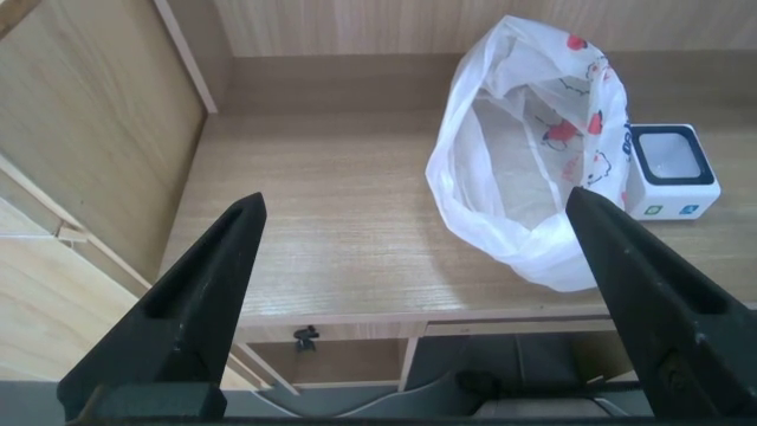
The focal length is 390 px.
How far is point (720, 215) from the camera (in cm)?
51.1
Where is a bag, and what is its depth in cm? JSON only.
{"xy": [535, 140], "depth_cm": 57.0}
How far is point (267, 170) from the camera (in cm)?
53.5
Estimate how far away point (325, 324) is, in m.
0.481
